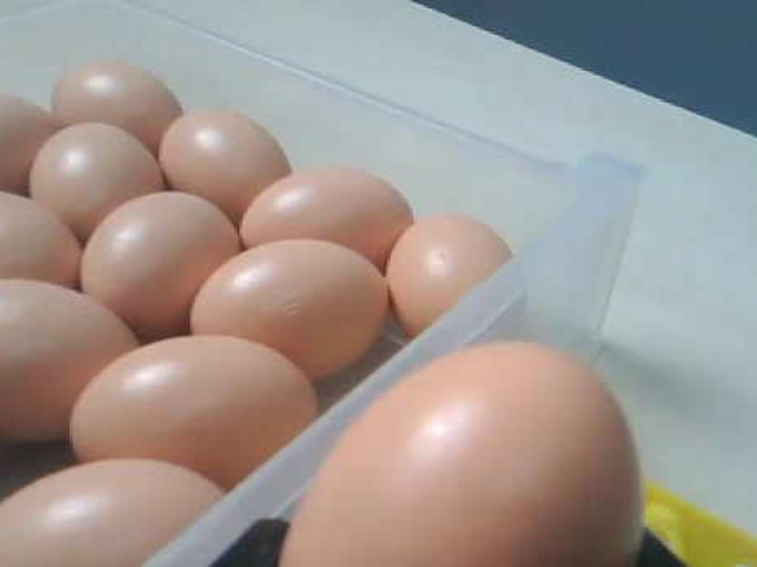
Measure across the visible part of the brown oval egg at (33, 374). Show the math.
True span ≈ 4.2 cm
Endpoints: (33, 282), (33, 440)
Apparent span = 440 - 282 = 158 px
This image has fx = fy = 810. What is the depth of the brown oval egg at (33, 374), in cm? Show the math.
Depth = focal length × true span / apparent span = 810 × 4.2 / 158 = 21.5 cm
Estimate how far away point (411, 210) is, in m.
0.295
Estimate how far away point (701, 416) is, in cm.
28.7
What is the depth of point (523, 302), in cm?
22.1
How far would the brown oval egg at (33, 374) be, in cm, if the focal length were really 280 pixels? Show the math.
Depth = focal length × true span / apparent span = 280 × 4.2 / 158 = 7.4 cm
